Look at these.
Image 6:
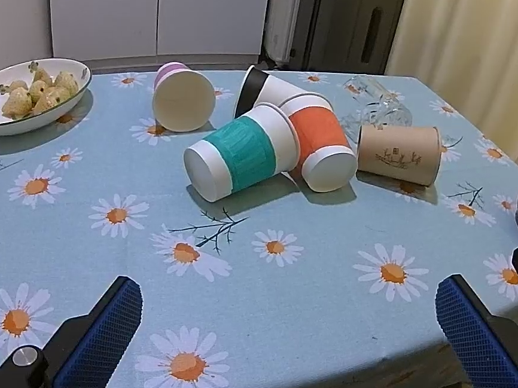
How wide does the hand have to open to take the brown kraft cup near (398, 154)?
59 mm.
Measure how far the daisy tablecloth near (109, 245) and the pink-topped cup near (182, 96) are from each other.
198 mm.
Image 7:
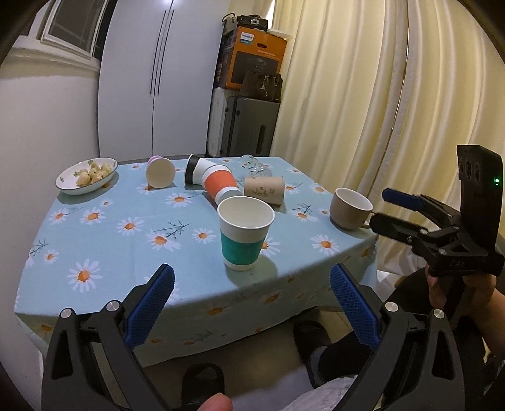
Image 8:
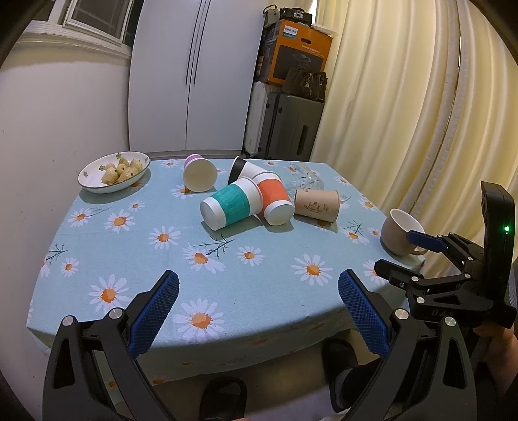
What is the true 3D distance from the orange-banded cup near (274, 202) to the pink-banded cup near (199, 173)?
176 mm.
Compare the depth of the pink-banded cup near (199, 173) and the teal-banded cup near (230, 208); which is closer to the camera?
The teal-banded cup.
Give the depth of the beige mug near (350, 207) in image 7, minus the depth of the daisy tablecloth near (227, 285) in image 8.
124 mm.
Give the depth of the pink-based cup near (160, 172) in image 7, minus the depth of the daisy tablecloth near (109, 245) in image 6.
143 mm.
